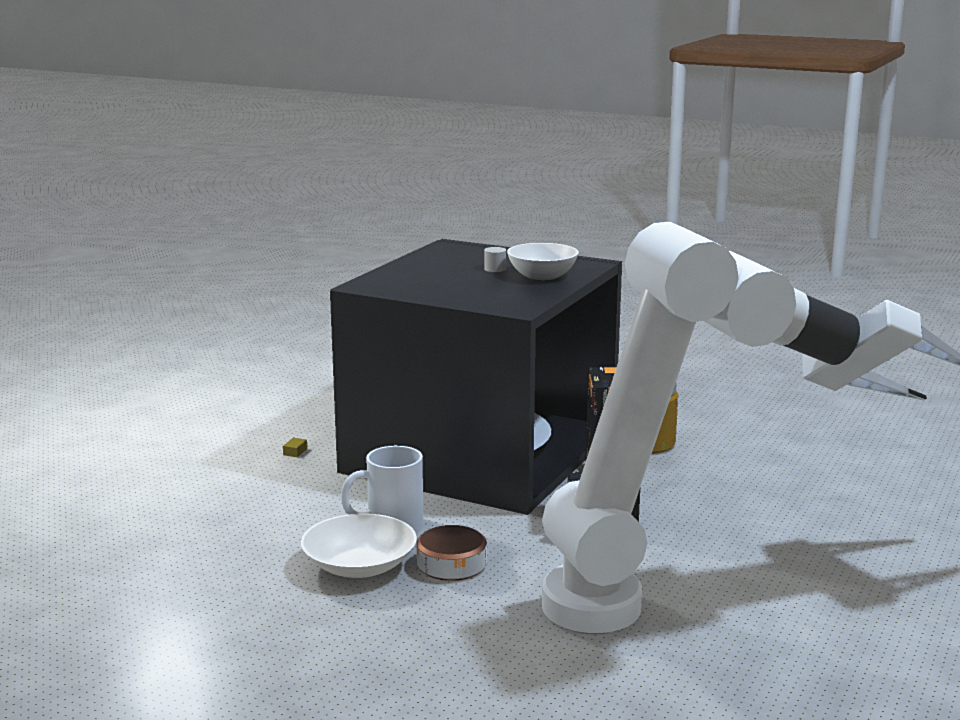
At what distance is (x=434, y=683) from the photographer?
1333 mm

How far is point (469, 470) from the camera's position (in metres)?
1.721

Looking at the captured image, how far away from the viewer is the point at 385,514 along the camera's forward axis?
1.628m

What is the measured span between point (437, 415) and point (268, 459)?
11.82 inches

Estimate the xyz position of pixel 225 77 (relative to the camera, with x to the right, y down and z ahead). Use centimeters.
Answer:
(-113.0, -125.4, 573.9)

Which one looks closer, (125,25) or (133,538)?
(133,538)

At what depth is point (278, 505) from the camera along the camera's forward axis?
5.665 feet

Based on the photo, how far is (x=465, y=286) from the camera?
1756mm

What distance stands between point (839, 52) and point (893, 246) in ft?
1.718

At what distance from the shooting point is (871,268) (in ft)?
9.343

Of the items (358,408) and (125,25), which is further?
(125,25)

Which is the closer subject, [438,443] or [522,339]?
[522,339]

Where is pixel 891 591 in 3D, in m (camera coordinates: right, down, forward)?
(0.481, 0.271, 1.511)

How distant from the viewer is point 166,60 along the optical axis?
5863mm

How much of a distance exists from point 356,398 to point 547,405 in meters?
0.352

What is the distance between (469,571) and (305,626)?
210 mm

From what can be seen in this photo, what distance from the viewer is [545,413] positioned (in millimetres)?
1997
